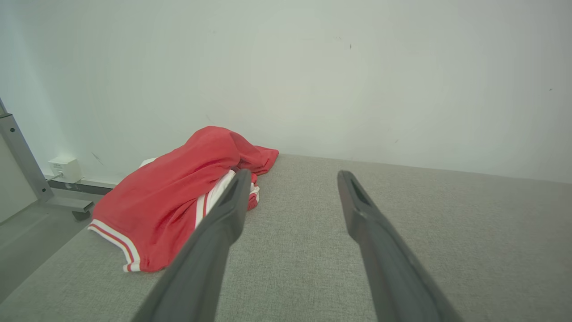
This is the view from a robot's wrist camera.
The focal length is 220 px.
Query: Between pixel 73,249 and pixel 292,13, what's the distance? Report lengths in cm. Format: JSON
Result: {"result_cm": 63.7}
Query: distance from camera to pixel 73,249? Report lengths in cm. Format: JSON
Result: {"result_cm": 26.0}
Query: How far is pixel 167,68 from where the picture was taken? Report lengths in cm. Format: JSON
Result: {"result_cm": 62.2}
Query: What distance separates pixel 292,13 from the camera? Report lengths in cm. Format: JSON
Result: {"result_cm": 53.7}
